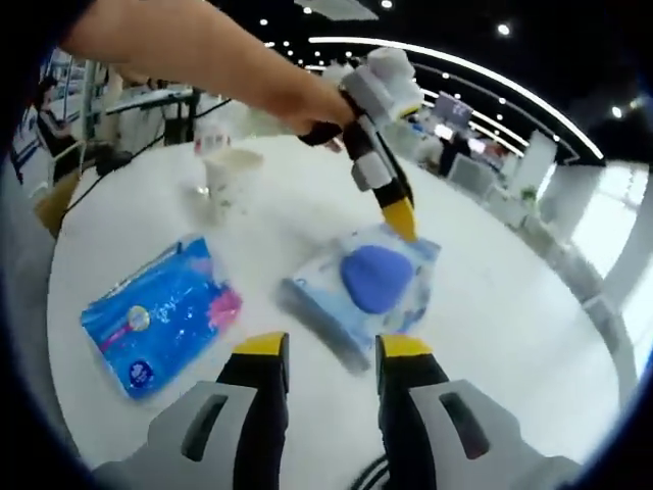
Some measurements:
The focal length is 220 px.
Between the paper cup at (228, 175) and the surface at (503, 138), which is nearer the lens?

The paper cup at (228, 175).

hey which is further back, the surface at (198, 361) or the surface at (200, 276)

The surface at (200, 276).

What distance is the surface at (303, 311) from the camera at? Roughly is fine.

About 18 centimeters.

In terms of distance from the camera, does the surface at (363, 129) exceed the surface at (288, 270)? Reply YES or NO.

NO.

How far is the surface at (480, 167) from me, looking through this camera? Roughly is fine.

About 156 centimeters.

